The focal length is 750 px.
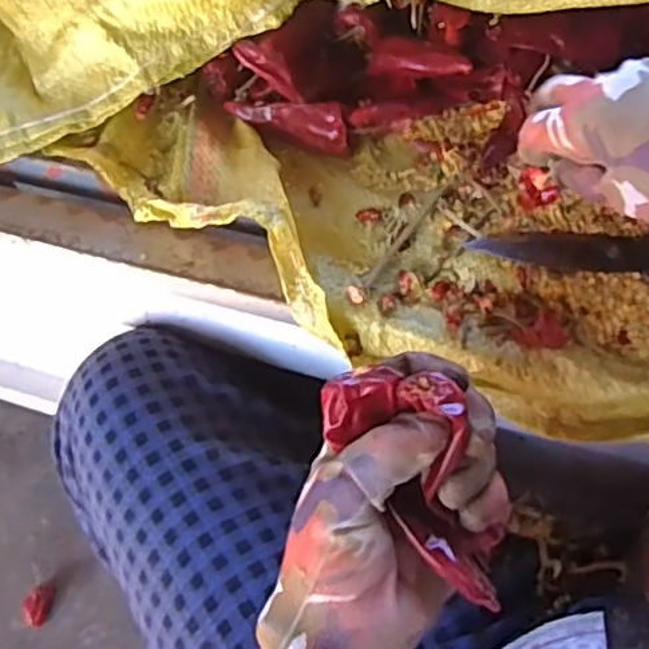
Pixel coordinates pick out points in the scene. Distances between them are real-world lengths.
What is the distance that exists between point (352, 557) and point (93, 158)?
0.971 ft

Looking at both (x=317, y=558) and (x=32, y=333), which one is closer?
(x=317, y=558)

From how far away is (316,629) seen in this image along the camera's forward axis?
32.4 cm

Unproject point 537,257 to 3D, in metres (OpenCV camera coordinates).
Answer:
(0.121, -0.040, 0.423)

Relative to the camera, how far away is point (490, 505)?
0.34 metres

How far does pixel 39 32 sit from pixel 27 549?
69.5 centimetres

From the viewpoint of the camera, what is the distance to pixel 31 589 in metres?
0.96

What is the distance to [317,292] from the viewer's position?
431 millimetres

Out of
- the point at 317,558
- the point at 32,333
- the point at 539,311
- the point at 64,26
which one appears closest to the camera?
the point at 317,558

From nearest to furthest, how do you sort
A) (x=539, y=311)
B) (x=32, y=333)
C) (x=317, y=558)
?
(x=317, y=558) → (x=539, y=311) → (x=32, y=333)

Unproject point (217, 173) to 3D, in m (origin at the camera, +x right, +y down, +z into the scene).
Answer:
(-0.066, -0.095, 0.450)

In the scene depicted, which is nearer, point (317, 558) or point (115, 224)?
point (317, 558)

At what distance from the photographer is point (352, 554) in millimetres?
314

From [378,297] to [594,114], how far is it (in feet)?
0.52

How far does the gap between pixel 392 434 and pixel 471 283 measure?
15.2 cm

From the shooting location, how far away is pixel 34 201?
512 mm

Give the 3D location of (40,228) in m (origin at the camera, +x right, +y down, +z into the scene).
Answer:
(-0.192, -0.068, 0.506)

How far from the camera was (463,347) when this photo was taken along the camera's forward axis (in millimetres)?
420

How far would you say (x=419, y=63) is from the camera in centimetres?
45.4

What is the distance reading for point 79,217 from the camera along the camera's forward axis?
502mm

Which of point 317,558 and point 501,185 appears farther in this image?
point 501,185

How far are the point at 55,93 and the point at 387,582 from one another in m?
0.37

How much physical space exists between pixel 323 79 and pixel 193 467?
0.829ft
